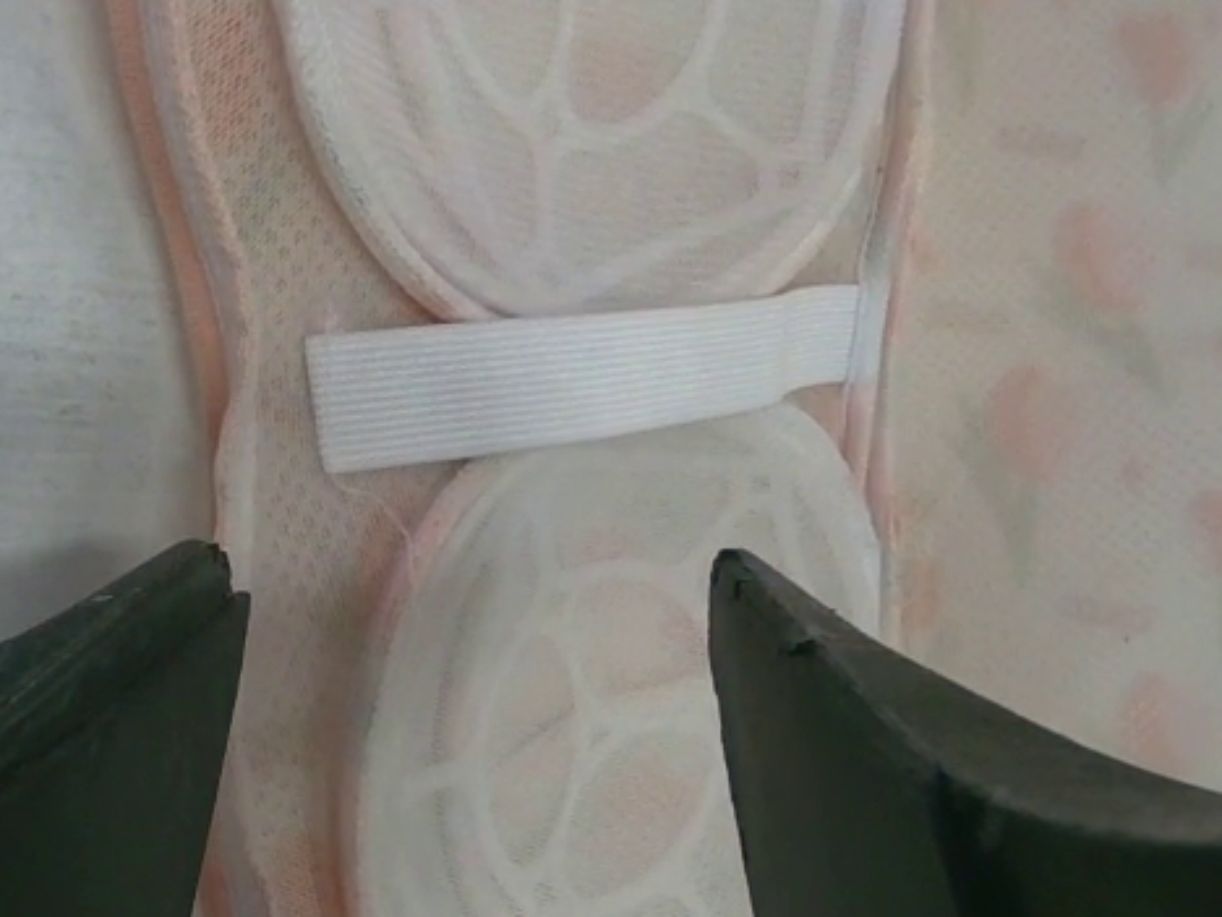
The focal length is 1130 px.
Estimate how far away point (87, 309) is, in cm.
16.9
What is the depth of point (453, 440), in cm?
19.5
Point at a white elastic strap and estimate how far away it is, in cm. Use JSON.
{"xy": [476, 387], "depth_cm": 19.5}
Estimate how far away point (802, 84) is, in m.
0.235
